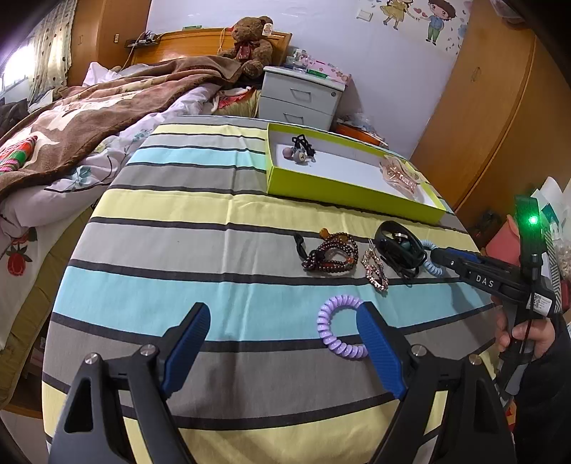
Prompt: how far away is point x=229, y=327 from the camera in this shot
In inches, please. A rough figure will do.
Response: 5

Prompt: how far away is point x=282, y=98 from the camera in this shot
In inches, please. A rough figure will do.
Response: 36

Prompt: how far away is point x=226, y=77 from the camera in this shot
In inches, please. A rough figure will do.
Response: 33

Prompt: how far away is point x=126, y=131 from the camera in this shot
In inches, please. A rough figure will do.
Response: 15

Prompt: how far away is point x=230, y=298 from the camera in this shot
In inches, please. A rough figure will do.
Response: 6

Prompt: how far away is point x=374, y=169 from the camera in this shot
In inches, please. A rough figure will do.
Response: 14

